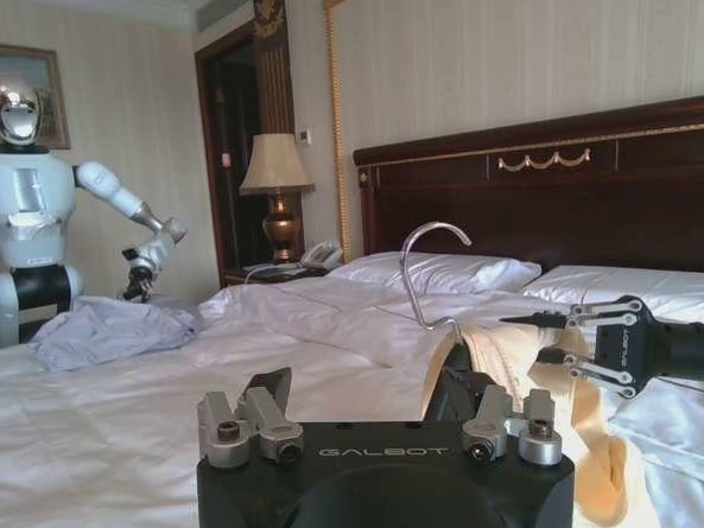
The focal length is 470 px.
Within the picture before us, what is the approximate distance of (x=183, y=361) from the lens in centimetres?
115.8

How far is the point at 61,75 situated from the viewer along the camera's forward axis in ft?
9.920

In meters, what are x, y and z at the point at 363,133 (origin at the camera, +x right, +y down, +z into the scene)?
(0.062, -0.687, 2.476)

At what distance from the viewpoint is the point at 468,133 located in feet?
6.483

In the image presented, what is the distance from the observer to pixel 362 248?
2.596m

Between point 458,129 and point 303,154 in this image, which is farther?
point 303,154

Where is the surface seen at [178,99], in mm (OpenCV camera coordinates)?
(-1325, -1262, 3561)

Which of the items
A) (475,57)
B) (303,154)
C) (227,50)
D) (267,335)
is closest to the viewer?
(267,335)

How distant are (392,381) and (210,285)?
10.413 feet

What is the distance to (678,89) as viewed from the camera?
1491 millimetres

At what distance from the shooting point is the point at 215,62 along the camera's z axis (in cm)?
355.1

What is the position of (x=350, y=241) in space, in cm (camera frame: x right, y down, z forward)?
(-0.7, -12.8, 267.1)

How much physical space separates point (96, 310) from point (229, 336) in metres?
0.368

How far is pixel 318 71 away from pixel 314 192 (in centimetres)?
68.3

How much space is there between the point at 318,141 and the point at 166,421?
85.45 inches

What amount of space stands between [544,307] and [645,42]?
1.029 metres

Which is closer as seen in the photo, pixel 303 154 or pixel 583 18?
pixel 583 18

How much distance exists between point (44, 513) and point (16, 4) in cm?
339.8

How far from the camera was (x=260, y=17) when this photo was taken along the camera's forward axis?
2.901 m

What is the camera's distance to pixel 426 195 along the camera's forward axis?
2187mm

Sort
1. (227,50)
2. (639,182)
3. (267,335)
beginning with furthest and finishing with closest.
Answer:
(227,50), (639,182), (267,335)

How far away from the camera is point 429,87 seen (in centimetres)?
214.3

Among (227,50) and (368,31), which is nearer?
(368,31)
